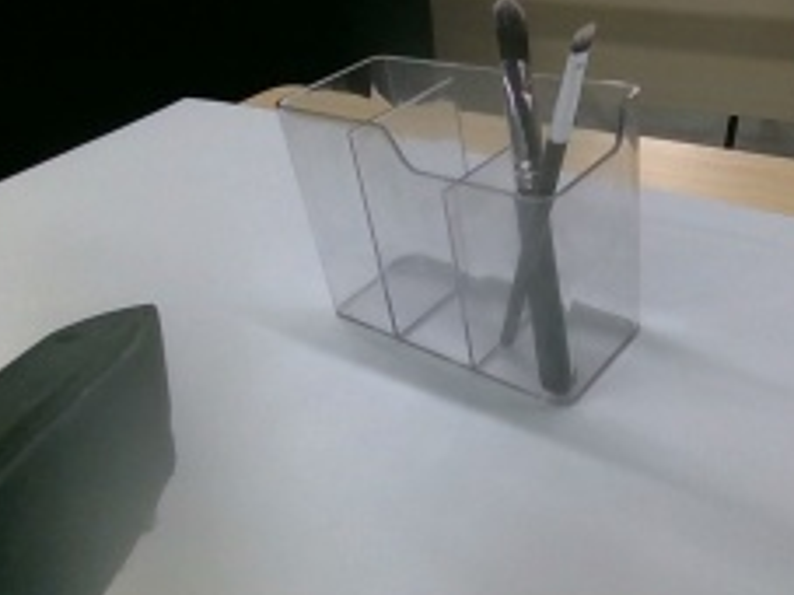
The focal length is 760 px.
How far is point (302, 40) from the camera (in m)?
1.191
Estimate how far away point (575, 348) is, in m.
0.264
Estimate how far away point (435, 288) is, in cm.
28.2
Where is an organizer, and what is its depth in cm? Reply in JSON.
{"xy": [491, 274], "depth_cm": 25.7}
